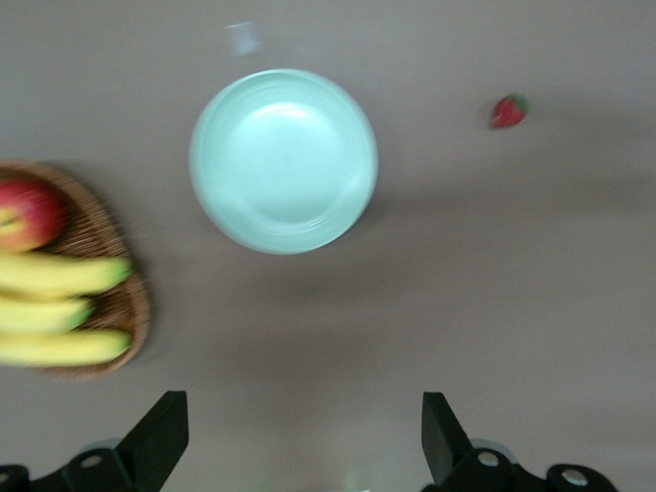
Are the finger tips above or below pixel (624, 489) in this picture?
above

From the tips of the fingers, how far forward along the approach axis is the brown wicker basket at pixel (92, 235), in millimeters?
314

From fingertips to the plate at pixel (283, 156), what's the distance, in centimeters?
33.7

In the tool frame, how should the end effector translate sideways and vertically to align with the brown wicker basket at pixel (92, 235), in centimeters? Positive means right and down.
(-27.6, -5.3)

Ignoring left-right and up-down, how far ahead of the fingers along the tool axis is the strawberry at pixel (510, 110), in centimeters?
28.9

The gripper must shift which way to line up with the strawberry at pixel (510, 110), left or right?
right

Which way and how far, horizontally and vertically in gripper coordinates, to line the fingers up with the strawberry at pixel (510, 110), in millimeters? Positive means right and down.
(208, -192)

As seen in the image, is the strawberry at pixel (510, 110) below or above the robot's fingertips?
above

